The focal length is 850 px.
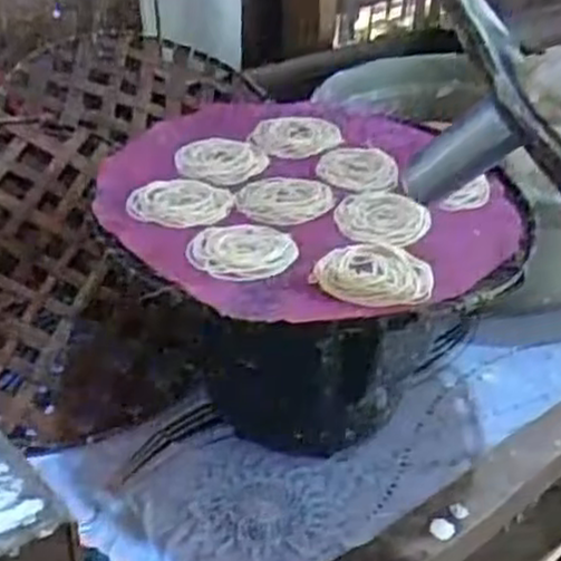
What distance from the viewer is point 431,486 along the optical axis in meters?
0.728

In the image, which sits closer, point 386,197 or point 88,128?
point 386,197

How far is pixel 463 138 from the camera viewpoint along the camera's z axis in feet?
1.621

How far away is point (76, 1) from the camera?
1038mm

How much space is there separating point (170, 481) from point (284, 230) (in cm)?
24.0

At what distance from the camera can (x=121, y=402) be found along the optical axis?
0.777 m

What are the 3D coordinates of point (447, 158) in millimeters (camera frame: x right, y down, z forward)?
(98, -71, 501)

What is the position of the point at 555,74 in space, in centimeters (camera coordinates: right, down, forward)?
(14.6, -10.9, 45.6)

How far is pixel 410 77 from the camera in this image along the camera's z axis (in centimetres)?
110.1

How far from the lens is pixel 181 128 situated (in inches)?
31.18

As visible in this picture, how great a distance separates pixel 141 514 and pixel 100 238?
0.751 feet

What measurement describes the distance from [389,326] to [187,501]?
10.10 inches

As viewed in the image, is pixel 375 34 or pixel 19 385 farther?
pixel 375 34

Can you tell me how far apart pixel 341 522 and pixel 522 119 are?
37.6 centimetres

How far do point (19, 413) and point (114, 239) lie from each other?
0.684 feet

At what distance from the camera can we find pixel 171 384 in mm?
794

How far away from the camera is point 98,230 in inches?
25.66

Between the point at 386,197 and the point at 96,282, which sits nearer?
the point at 386,197

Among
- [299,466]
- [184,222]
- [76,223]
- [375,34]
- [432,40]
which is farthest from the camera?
[375,34]

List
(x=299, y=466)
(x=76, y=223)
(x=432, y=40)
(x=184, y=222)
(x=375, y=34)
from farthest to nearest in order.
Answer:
1. (x=375, y=34)
2. (x=432, y=40)
3. (x=76, y=223)
4. (x=299, y=466)
5. (x=184, y=222)

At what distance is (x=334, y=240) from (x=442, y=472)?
241 millimetres

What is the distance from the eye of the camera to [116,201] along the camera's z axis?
0.687 m

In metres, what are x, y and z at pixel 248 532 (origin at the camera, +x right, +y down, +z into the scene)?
(-0.026, 0.202, 0.676)
